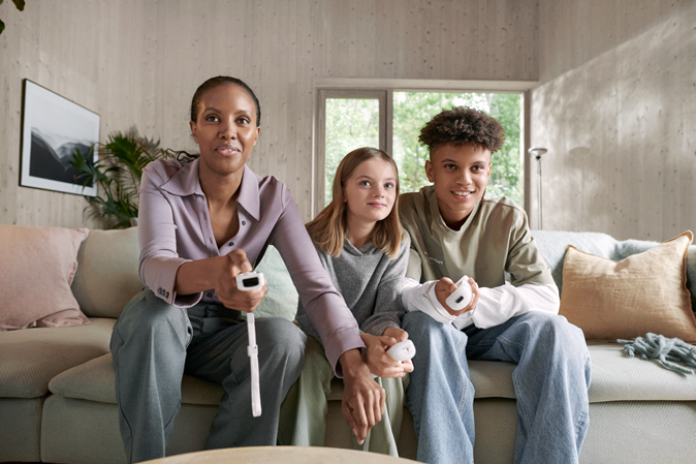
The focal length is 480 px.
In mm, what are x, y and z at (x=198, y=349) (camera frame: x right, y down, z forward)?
(-361, 285, 1170)

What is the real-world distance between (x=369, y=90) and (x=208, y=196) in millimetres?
3560

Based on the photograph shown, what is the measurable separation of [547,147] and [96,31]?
12.3 feet

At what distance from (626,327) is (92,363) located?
5.23 ft

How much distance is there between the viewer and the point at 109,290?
5.95 feet

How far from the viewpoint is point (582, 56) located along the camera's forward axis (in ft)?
12.3

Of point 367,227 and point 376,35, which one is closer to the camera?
point 367,227

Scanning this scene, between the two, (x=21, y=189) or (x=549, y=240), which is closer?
(x=549, y=240)

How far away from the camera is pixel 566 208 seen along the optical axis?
3956 mm

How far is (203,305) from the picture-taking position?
3.97 feet

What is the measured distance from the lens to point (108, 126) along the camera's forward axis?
385 centimetres

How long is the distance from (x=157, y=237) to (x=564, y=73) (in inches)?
154

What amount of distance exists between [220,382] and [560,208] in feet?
11.8

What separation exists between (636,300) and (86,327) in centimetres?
184

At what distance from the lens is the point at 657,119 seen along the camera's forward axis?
2.95 meters

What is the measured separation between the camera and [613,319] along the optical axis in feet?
5.18

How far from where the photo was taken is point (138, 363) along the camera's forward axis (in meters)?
0.99

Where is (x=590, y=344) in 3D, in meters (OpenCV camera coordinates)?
(0.79, 0.37, 1.57)

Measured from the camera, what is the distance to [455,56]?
14.4 ft

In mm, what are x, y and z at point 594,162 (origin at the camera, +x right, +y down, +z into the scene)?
(1828, -514, 3593)

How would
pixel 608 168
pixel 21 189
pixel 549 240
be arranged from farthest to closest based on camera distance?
pixel 608 168
pixel 21 189
pixel 549 240

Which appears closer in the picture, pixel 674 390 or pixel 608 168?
pixel 674 390

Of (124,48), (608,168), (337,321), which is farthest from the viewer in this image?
(124,48)
